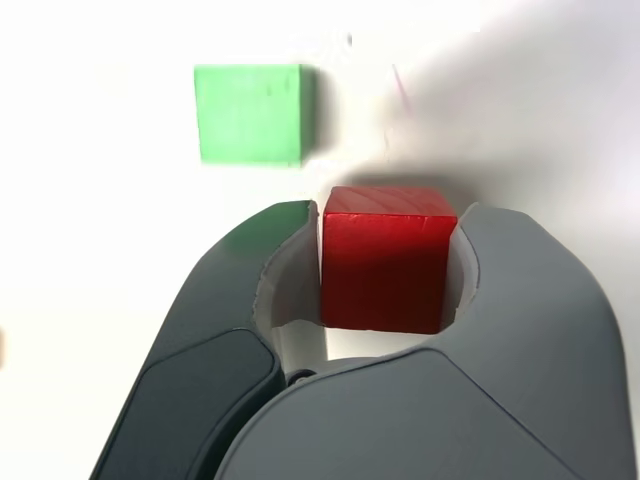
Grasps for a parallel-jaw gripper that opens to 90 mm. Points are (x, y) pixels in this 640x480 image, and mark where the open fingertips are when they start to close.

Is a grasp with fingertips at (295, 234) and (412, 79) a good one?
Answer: No

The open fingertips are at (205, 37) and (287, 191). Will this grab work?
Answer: Yes

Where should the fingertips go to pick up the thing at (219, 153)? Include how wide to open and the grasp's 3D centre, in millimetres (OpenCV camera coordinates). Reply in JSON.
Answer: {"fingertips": [[192, 162], [347, 37]], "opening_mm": 88, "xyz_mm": [-23, -59, 170]}

